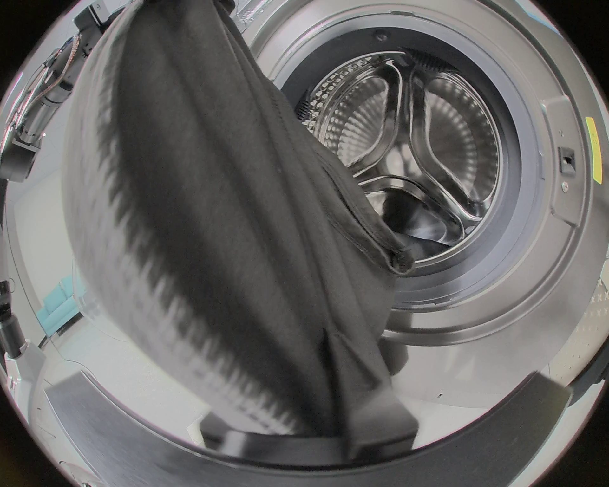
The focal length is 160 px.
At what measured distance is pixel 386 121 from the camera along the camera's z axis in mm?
327

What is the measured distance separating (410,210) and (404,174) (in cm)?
11.1

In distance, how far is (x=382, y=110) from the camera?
324 millimetres

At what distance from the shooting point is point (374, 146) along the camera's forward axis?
366 mm

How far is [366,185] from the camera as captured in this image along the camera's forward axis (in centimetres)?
42.1

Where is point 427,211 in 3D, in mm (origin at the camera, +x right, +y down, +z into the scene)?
(322, -84, 375)

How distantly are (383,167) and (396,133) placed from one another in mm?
90

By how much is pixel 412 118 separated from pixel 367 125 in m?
0.12

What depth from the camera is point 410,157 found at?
1.072ft

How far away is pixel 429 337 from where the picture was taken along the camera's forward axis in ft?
0.57

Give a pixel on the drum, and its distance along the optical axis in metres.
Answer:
[413, 147], 0.315 metres

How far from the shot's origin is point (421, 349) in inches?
7.36

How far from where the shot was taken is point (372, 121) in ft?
1.15

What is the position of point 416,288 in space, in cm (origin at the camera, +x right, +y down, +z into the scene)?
(13.3, 5.5, 17.3)

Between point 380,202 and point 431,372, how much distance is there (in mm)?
431

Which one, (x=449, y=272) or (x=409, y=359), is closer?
(x=449, y=272)

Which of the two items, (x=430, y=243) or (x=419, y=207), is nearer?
(x=430, y=243)

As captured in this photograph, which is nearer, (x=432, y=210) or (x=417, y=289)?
(x=417, y=289)
